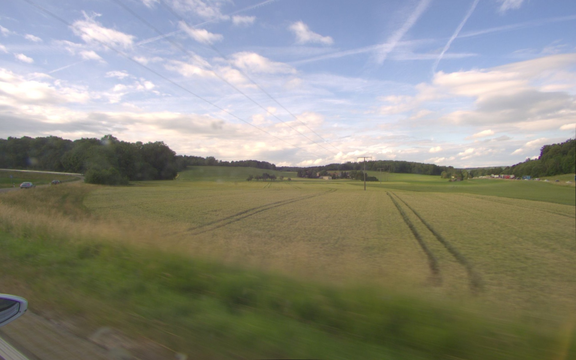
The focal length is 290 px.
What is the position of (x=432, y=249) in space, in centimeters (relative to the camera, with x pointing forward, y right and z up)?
(2129, 1041, -444)

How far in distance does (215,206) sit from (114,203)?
16.8 meters

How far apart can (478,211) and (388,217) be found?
60.0 ft

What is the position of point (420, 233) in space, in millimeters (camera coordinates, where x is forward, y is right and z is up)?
(26966, 12132, -4233)

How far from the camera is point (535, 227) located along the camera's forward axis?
31.2m

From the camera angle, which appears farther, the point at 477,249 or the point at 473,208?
the point at 473,208

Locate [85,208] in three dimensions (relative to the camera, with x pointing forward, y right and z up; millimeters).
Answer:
(42590, -29298, -3255)

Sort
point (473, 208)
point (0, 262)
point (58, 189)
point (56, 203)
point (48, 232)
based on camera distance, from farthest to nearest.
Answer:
point (58, 189)
point (473, 208)
point (56, 203)
point (48, 232)
point (0, 262)

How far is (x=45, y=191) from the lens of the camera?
53486 mm

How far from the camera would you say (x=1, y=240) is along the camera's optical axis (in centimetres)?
830

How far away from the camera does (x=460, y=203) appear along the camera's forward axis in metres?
57.3

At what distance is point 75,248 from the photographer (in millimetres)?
7496

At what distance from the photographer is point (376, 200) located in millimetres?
62793

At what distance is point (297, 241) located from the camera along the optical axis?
24.1m

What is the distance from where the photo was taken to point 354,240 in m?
24.2

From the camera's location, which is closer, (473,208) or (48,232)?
(48,232)

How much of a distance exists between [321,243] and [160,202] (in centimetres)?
3579

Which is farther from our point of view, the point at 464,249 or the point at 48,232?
the point at 464,249

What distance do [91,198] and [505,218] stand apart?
66.2m

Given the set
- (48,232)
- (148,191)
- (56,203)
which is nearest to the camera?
(48,232)

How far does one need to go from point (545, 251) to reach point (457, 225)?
10029mm

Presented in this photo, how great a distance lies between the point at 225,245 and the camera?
22524 mm

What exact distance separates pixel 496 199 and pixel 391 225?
2101 inches
